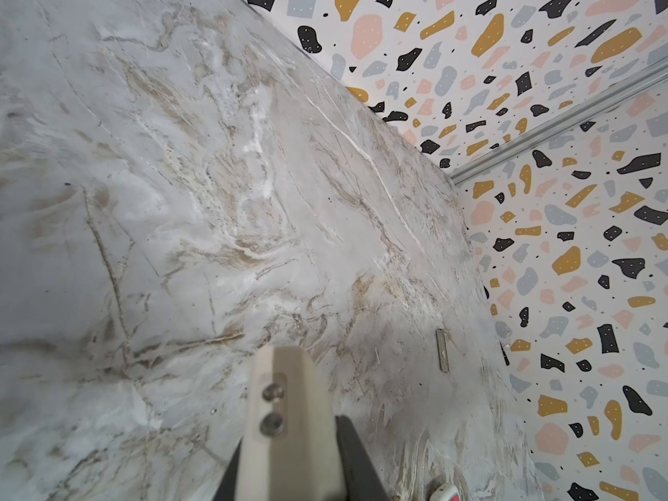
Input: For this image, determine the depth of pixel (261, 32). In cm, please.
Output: 37.8 centimeters
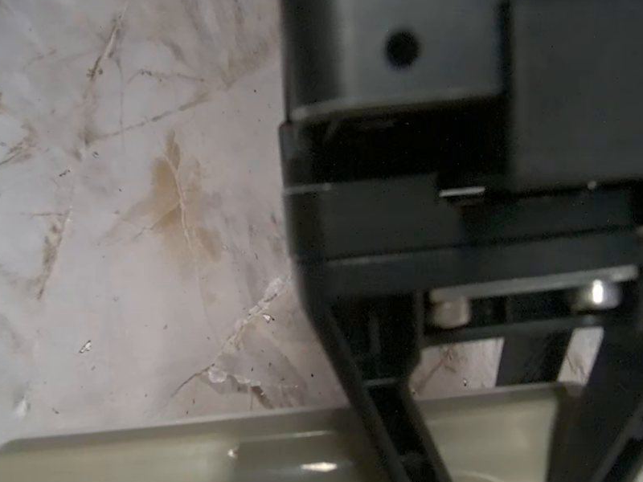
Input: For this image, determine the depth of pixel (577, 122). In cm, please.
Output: 5.2 centimeters
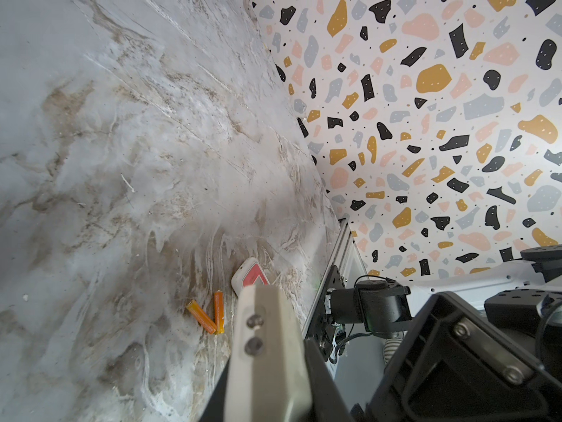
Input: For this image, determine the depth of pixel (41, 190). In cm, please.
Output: 16.9 centimeters
